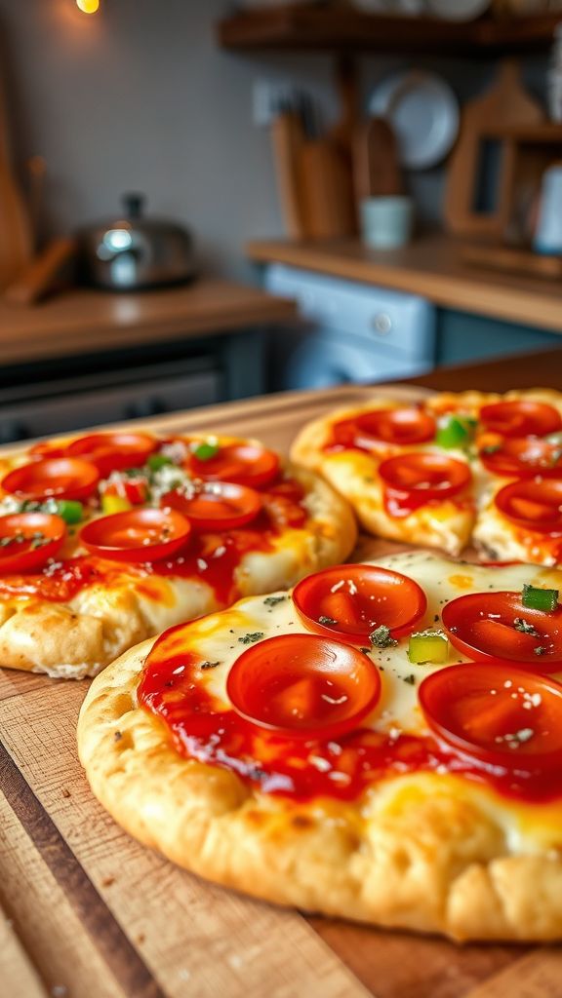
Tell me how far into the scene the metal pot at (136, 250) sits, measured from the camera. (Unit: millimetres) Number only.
2621
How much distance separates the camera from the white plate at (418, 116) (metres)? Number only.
3.171
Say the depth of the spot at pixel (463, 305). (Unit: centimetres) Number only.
254.4
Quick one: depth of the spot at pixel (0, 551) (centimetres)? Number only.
165.2
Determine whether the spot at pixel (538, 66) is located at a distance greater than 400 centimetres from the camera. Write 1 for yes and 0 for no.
0
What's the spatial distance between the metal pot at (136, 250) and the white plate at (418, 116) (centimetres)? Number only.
91.5
